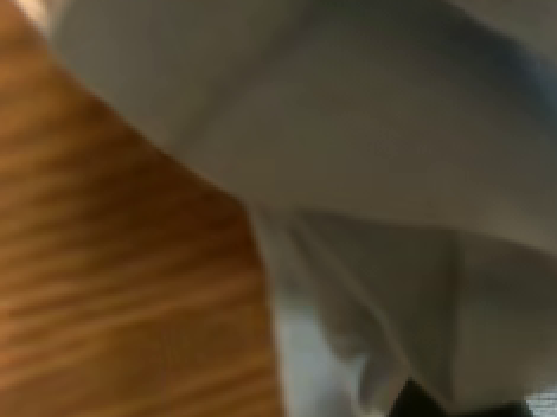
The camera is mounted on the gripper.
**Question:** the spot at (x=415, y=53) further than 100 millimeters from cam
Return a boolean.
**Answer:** false

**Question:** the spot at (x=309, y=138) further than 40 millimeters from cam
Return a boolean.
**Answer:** true

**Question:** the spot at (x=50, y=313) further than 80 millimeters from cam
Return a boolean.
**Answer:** true

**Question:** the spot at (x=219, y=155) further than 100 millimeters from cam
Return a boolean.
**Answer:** false

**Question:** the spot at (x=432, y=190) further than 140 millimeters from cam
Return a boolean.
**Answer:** false

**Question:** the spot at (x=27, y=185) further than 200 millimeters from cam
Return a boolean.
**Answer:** false

